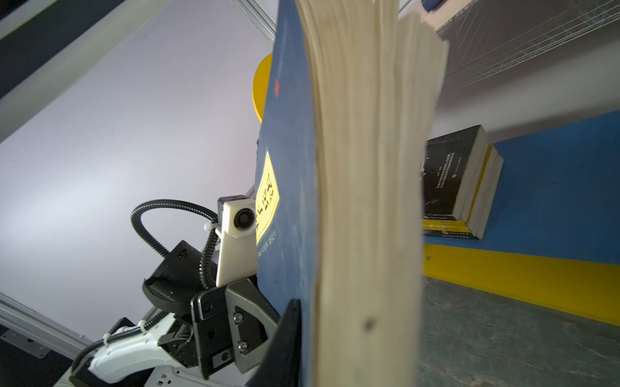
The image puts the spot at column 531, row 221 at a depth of 0.267 meters.
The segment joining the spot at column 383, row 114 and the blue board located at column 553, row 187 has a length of 0.354 meters.
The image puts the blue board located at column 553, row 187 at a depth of 0.271 meters.
